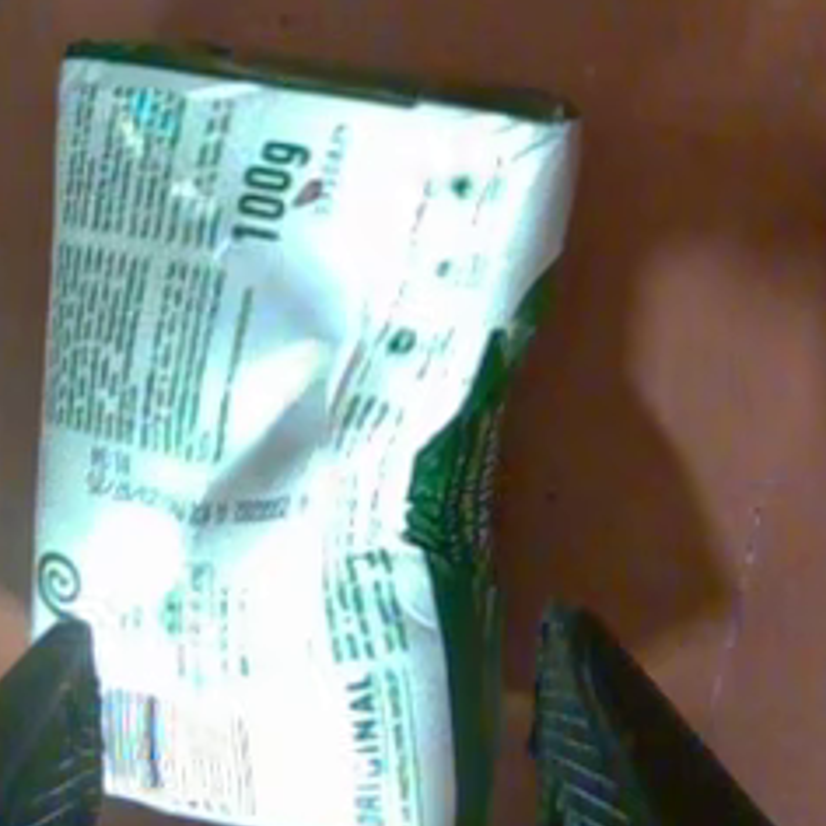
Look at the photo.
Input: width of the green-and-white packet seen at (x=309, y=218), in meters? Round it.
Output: 0.05 m or so.
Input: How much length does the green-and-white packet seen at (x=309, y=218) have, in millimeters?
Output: Probably 82 mm.
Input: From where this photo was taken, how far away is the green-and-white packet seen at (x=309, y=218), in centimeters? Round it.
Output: 11 cm.
